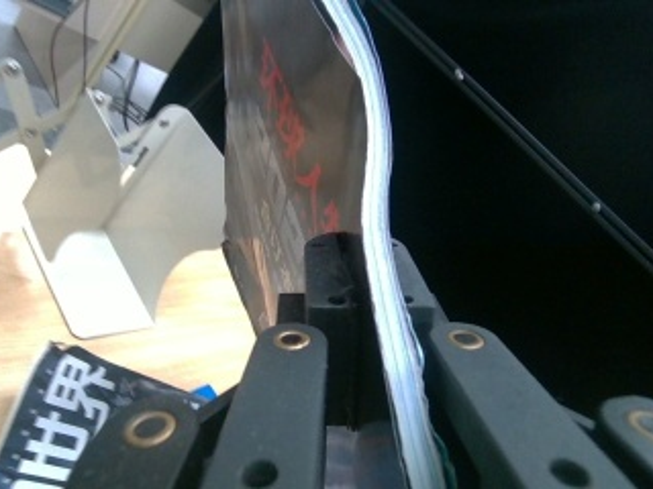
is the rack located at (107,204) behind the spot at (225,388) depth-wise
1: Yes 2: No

2

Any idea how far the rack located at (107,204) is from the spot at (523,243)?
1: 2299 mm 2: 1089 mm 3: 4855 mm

2

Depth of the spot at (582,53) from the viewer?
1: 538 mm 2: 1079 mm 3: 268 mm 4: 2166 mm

2

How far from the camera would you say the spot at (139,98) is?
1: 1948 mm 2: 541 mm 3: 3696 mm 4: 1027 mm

1

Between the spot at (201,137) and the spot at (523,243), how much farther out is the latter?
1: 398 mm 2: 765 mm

2

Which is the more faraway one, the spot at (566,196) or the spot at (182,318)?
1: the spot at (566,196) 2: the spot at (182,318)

1

